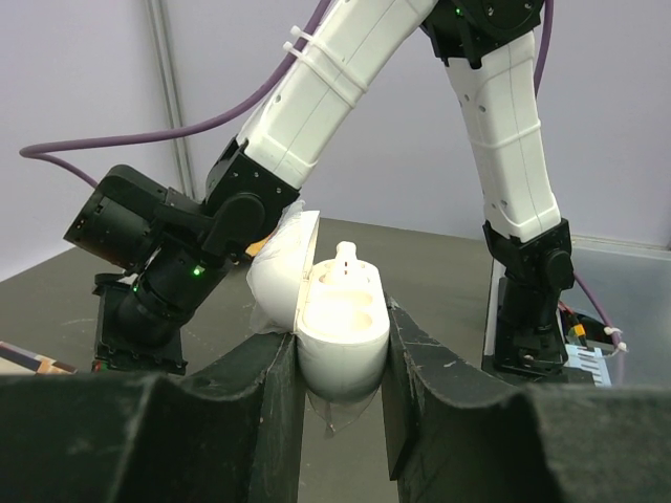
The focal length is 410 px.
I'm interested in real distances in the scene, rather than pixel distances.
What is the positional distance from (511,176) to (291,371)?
1.166 ft

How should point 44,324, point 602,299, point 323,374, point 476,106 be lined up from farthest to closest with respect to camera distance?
1. point 602,299
2. point 44,324
3. point 476,106
4. point 323,374

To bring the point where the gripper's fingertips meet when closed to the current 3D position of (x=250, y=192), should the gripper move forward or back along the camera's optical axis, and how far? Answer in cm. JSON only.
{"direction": "forward", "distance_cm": 16.0}

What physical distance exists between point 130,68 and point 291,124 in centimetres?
70.8

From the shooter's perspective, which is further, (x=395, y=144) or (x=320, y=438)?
(x=395, y=144)

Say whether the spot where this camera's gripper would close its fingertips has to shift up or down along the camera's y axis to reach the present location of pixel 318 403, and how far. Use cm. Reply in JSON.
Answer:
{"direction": "down", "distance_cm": 2.1}

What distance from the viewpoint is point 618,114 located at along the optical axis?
64.8 centimetres

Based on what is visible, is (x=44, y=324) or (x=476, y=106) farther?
(x=44, y=324)

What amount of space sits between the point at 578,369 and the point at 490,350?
3.63 inches

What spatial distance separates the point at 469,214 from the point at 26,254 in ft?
2.606

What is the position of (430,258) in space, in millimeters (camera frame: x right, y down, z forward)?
(149, 10, 684)

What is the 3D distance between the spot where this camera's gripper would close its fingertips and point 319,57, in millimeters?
209

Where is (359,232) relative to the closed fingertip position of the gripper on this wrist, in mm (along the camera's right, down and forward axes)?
(33, -57, 628)

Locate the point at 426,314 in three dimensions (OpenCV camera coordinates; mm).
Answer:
(113, 83, 544)

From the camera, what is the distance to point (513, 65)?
0.337 metres

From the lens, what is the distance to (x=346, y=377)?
9.8 cm

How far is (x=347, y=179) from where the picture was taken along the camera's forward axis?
2.810 feet

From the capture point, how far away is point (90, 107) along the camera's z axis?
75.4cm

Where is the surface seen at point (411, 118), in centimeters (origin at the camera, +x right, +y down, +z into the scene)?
(13.1, -24.8, 76.1)

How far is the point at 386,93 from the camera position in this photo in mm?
756

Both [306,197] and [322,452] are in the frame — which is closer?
[322,452]

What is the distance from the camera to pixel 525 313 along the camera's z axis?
478 millimetres

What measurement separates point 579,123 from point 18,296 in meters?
0.912

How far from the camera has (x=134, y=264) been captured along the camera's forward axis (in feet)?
1.041

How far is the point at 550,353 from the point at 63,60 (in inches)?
34.29

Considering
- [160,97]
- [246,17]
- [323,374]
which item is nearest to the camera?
[323,374]

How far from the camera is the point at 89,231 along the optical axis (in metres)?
0.293
